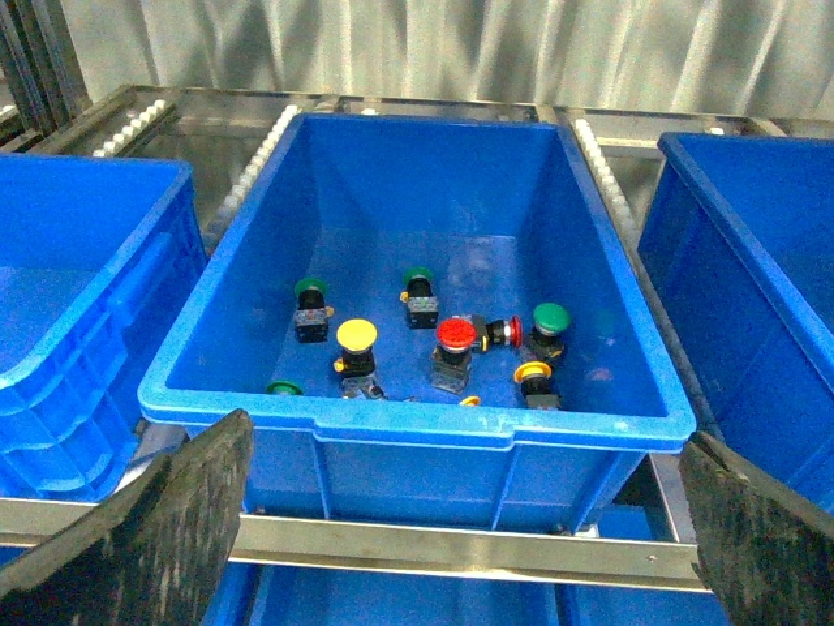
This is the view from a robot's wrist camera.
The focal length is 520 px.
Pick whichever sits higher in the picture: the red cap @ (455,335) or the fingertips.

the red cap @ (455,335)

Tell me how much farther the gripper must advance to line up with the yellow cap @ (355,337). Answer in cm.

about 36.3 cm

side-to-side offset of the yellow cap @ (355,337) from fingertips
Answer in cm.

6.9 cm to the left

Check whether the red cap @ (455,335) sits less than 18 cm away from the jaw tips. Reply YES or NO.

NO

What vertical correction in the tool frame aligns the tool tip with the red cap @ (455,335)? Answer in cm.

20.2 cm down

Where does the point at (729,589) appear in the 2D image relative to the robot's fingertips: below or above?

below

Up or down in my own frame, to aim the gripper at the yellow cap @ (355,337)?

down

